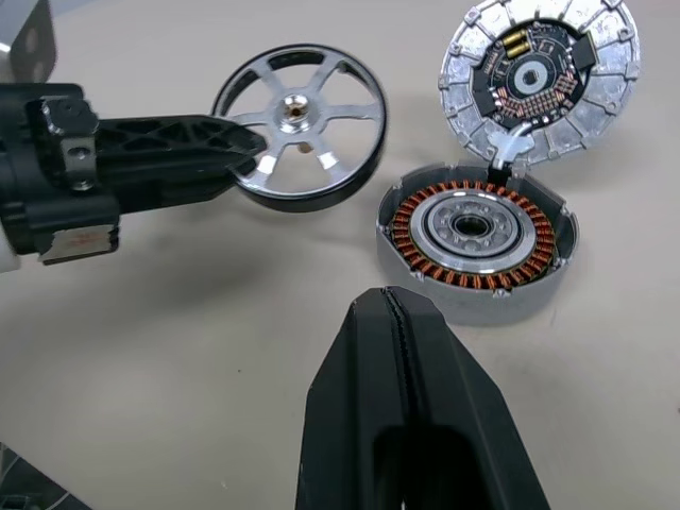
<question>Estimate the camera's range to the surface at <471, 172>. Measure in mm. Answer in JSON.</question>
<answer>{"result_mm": 228}</answer>
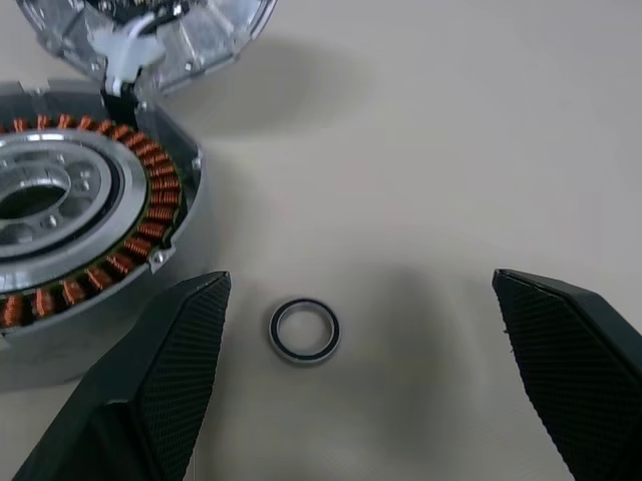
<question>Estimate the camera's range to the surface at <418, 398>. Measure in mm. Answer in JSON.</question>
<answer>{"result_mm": 103}</answer>
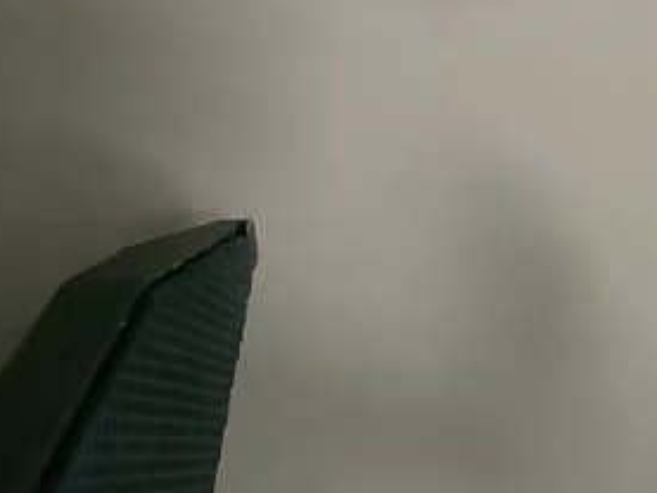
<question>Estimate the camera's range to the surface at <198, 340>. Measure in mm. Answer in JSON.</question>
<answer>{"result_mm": 87}</answer>
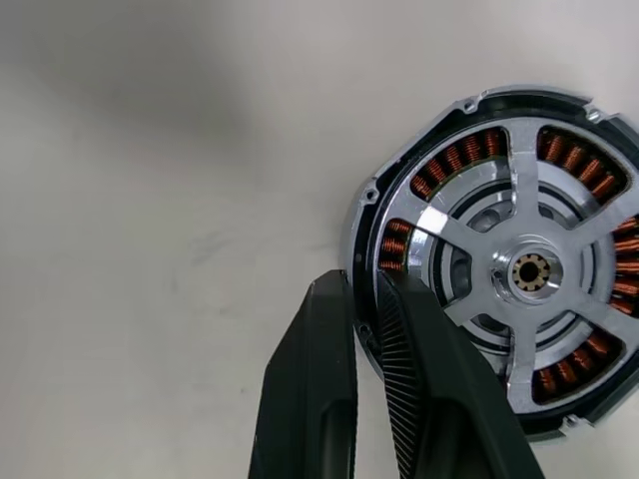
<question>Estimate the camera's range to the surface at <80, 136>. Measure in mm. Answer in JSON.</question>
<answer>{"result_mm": 116}</answer>
